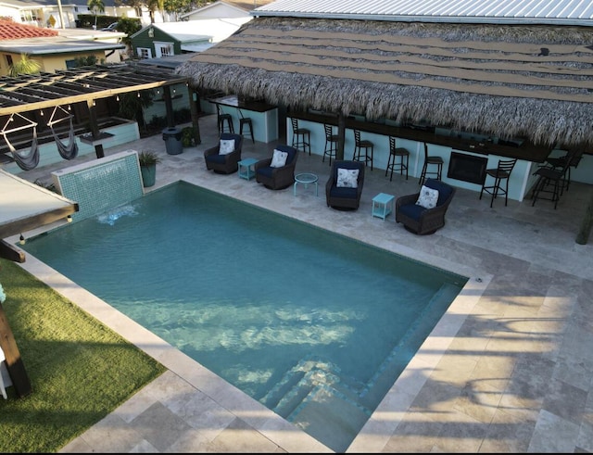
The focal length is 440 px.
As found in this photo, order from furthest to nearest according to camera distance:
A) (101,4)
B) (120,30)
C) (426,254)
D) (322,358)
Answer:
(101,4) > (120,30) > (426,254) > (322,358)

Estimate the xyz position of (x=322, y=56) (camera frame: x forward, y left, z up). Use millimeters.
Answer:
(12430, -742, 4818)

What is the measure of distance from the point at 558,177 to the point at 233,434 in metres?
9.36

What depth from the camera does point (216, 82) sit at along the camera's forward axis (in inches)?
531

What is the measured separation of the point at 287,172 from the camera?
39.0 ft

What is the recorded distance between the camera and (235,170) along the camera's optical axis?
13156 mm

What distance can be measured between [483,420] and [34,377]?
6.00m

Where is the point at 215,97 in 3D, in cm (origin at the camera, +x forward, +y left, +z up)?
(1838, 337, 539)

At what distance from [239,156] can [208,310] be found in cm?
655

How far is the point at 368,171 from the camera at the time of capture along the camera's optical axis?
13.3m

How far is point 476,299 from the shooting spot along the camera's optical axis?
7691 millimetres

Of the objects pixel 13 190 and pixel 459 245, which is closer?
pixel 13 190

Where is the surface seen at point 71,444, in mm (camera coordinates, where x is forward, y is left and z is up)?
(5207, 2646, -2553)

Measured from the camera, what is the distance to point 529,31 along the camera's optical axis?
1041 centimetres

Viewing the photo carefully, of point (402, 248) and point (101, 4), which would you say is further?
point (101, 4)

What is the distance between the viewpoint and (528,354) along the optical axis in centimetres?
651

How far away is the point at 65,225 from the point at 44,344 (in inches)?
173

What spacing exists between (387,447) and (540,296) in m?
4.33

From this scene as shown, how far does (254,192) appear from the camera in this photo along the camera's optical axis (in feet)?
39.1

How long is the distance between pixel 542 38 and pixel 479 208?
162 inches

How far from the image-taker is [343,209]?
10.9 metres

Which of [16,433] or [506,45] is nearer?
[16,433]

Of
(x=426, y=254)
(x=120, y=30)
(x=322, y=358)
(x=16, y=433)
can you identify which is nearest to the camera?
(x=16, y=433)
